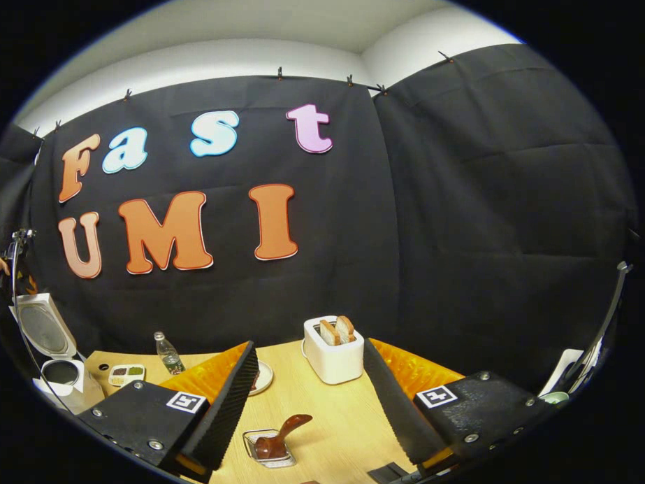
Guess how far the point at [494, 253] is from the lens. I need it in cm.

59.1 centimeters.

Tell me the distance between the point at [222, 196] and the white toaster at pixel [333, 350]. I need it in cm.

66.4 centimeters.

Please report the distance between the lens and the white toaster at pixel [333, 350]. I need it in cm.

47.5 centimeters.

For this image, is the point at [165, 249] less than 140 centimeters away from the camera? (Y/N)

Y.

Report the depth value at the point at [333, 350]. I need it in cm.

47.7 centimeters.

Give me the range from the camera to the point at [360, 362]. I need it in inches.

19.9 inches.

